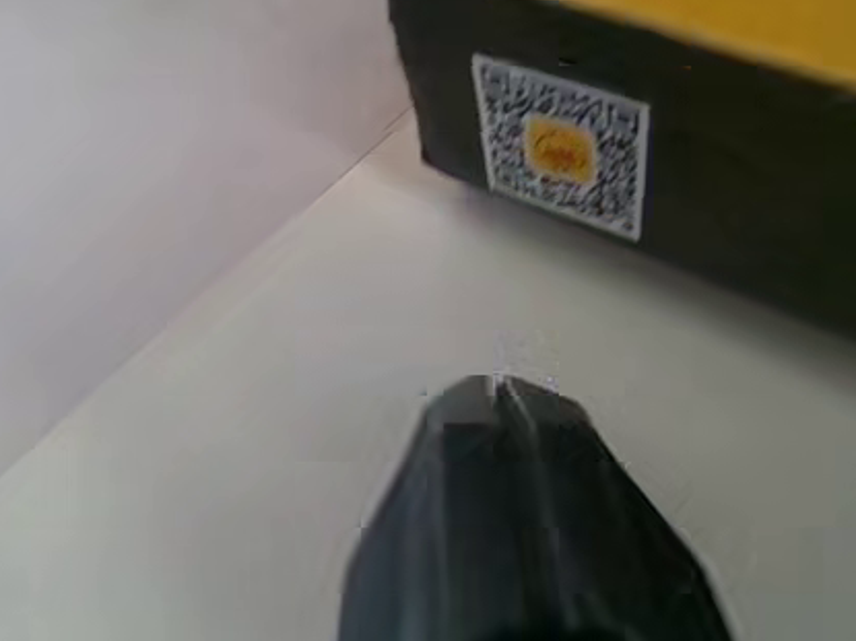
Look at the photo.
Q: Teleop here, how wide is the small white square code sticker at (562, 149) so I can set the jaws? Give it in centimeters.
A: Approx. 2.5cm.
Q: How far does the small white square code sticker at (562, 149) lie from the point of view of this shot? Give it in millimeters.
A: Approx. 112mm.
